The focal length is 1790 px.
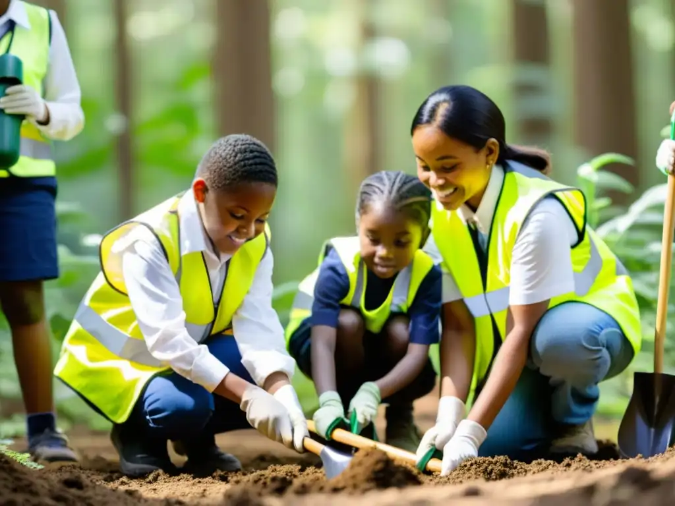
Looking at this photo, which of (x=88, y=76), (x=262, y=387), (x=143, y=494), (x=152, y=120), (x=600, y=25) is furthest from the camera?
(x=88, y=76)

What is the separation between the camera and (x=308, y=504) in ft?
11.8

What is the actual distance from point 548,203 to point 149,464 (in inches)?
62.7

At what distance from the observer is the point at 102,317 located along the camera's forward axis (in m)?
6.27

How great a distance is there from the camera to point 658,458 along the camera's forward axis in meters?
5.07

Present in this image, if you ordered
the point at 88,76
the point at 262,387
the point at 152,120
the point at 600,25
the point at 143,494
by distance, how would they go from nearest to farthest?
the point at 143,494 < the point at 262,387 < the point at 600,25 < the point at 152,120 < the point at 88,76

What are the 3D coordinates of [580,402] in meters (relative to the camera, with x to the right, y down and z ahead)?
(0.86, 0.53, 6.33)

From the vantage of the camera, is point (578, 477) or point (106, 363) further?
point (106, 363)

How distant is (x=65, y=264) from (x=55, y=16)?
263 cm

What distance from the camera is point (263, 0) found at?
1288 centimetres

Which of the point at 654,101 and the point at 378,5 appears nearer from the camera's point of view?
the point at 378,5

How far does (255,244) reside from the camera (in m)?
6.30

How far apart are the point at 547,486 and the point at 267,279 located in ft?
9.05

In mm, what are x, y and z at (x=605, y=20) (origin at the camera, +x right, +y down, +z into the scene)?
(1949, -1695, 13000)

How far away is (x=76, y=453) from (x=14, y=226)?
2.90 feet

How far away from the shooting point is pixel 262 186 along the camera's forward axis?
5711 millimetres

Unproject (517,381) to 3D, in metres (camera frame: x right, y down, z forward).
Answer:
(0.63, 0.45, 6.31)

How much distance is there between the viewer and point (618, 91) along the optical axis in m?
13.0

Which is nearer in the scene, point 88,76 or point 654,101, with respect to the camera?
point 88,76

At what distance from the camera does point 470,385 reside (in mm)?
6453

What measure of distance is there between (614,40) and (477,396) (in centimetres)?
690

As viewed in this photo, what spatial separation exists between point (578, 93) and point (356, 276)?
7.21m

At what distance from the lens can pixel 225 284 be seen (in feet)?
20.2
